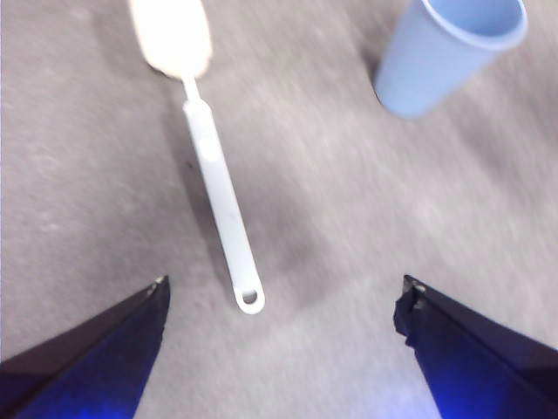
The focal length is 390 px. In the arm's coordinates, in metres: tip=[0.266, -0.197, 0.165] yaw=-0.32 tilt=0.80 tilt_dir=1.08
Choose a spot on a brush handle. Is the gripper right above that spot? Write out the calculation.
Brush handle: at (247, 285)
Spot straight below the gripper: (246, 342)
Error right in the picture ≈ -0.002 m
Error up in the picture ≈ 0.037 m
Picture right, in the arm's axes = (cos(yaw), sin(yaw)) = (cos(-0.32), sin(-0.32)) = (0.949, -0.315)
Picture up, in the arm's axes = (-sin(yaw), cos(yaw)) = (0.315, 0.949)
Move = error right × picture right + error up × picture up = -0.002 × (0.949, -0.315) + 0.037 × (0.315, 0.949) = (0.010, 0.036) m
New position = tip + move = (0.266, -0.197) + (0.010, 0.036) = (0.276, -0.161) m
Distance to move = √(0.010² + 0.036²) = 0.037 m
Lined up (within 0.02 m)? 0.037 ≥ 0.02, so no
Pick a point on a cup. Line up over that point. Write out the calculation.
Cup: at (445, 39)
Spot straight below the gripper: (246, 342)
Error right in the picture ≈ 0.120 m
Error up in the picture ≈ 0.188 m
Picture right, in the arm's axes = (cos(yaw), sin(yaw)) = (cos(-0.32), sin(-0.32)) = (0.949, -0.315)
Picture up, in the arm's axes = (-sin(yaw), cos(yaw)) = (0.315, 0.949)
Move = error right × picture right + error up × picture up = 0.120 × (0.949, -0.315) + 0.188 × (0.315, 0.949) = (0.173, 0.141) m
New position = tip + move = (0.266, -0.197) + (0.173, 0.141) = (0.439, -0.056) m
Distance to move = √(0.173² + 0.141²) = 0.223 m
Lined up before moving (within 0.02 m)? 0.223 ≥ 0.02, so no
